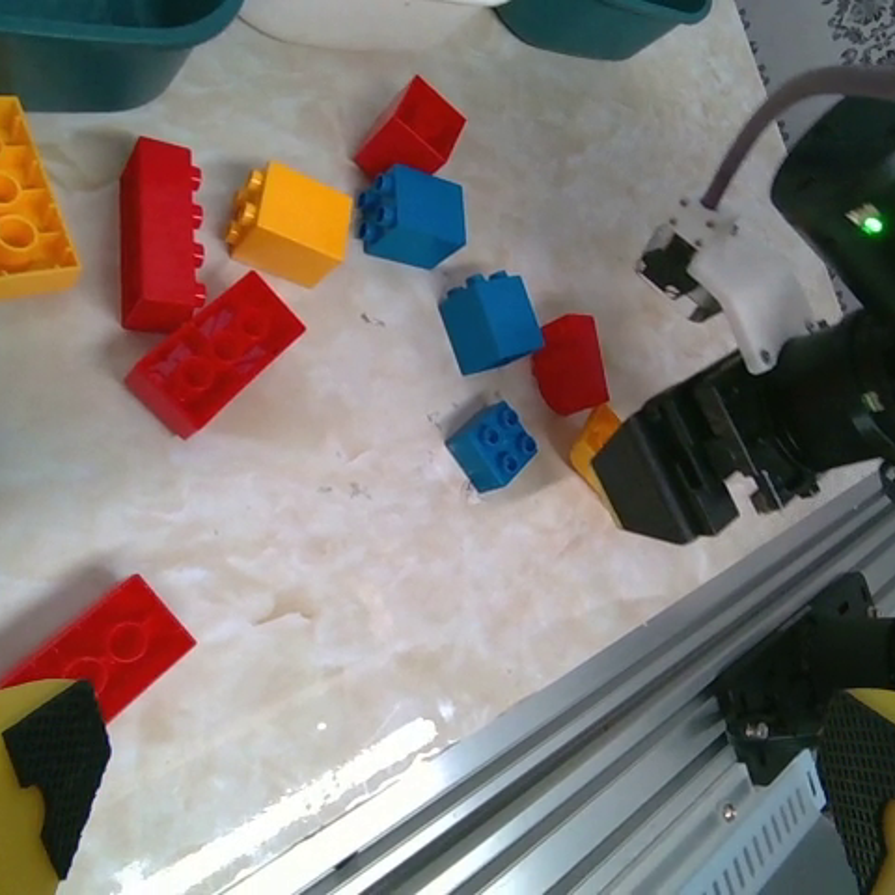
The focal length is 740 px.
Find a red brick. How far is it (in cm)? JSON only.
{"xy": [97, 649], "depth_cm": 23.1}
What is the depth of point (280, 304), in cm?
29.2
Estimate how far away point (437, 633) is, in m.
0.331
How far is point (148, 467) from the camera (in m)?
0.272
